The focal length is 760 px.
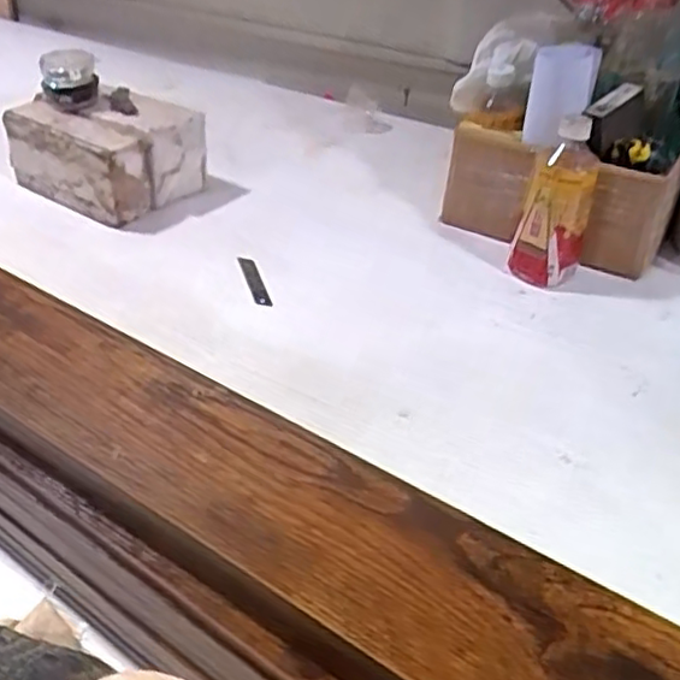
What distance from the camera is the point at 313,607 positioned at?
363 millimetres

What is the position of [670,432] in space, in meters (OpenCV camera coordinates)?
(0.286, 0.079, 0.678)

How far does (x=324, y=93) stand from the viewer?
1.397m

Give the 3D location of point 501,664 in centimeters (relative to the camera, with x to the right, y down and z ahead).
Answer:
(7.1, 14.3, 34.7)

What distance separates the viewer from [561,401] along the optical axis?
68.2 centimetres

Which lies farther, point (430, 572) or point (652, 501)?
point (652, 501)

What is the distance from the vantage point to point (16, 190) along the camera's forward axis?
39.48 inches

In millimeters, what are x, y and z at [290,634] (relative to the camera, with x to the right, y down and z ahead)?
(-25, 149, 390)

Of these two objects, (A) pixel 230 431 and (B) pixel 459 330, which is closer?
(A) pixel 230 431

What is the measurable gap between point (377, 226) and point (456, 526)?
0.613 meters

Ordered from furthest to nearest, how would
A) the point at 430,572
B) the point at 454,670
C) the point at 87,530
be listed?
the point at 87,530 > the point at 430,572 > the point at 454,670

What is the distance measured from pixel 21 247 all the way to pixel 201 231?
9.23 inches

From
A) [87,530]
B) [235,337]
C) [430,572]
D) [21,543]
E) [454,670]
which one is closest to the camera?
[454,670]

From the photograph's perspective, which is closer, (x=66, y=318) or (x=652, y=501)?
(x=66, y=318)

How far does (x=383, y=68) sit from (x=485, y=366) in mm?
726

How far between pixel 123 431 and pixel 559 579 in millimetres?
252

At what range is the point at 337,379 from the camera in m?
0.717

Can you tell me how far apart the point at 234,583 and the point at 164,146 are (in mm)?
644

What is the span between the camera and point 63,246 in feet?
2.910

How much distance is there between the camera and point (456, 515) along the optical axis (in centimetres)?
41.3

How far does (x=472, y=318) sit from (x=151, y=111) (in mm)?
483

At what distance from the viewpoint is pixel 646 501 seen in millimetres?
612

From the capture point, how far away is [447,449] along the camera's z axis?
658mm
